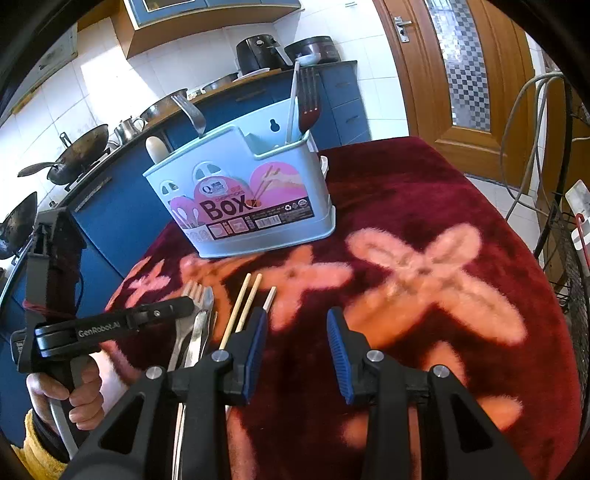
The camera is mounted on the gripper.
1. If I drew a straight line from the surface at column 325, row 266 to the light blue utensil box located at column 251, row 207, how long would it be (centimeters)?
Approx. 9 centimeters.
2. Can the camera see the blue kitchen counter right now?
Yes.
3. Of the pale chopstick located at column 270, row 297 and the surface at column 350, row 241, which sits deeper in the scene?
The surface at column 350, row 241.
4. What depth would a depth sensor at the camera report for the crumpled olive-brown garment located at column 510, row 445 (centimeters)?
Not in this picture.
